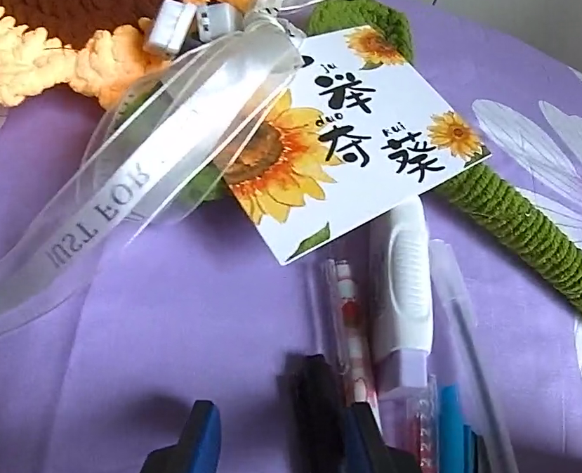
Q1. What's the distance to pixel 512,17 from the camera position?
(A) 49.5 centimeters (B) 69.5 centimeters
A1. A

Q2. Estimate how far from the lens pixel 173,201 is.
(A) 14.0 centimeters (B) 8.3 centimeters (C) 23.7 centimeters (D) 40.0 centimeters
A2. A

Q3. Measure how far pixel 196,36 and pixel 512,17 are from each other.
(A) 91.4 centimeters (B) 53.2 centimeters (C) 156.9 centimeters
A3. B

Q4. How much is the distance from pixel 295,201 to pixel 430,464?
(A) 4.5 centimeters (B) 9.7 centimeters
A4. B

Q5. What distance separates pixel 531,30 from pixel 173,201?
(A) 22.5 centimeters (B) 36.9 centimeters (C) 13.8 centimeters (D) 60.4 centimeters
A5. D

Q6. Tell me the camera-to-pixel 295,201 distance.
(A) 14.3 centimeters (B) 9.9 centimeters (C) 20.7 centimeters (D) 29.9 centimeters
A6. A

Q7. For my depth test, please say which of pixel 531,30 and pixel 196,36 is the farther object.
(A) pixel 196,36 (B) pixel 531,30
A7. B

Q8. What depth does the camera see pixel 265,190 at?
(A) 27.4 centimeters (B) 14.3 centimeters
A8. B

